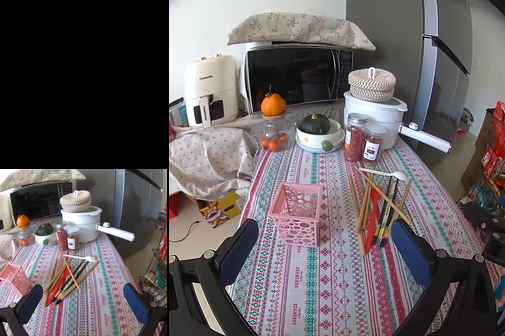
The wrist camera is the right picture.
<question>Depth to the white plastic spoon @ x=390, y=174, please.
A. 18.5 inches
B. 30.6 inches</question>
<answer>A.</answer>
<question>How far away does the red plastic spoon @ x=372, y=217 sit from the point where this was shot?
A. 38.0 inches
B. 22.4 inches
C. 13.2 inches
D. 64.4 inches</question>
<answer>C.</answer>
<question>Point x=406, y=62 and point x=418, y=249: which of them is farther from the lens?
A. point x=406, y=62
B. point x=418, y=249</question>
<answer>A.</answer>
<question>Report the depth value at point x=438, y=167.
A. 10.4 inches
B. 27.5 inches
C. 44.6 inches
D. 16.9 inches</question>
<answer>C.</answer>
<question>Point x=237, y=268 and point x=408, y=69: which is further from the camera?
A. point x=408, y=69
B. point x=237, y=268</question>
<answer>A.</answer>
<question>How far into the scene is point x=249, y=86, counting from the camera?
A. 73.6 inches
B. 28.0 inches
C. 45.4 inches
D. 17.3 inches</question>
<answer>D.</answer>
<question>Under 40 inches from the camera, point x=278, y=115?
A. No
B. Yes</question>
<answer>B.</answer>
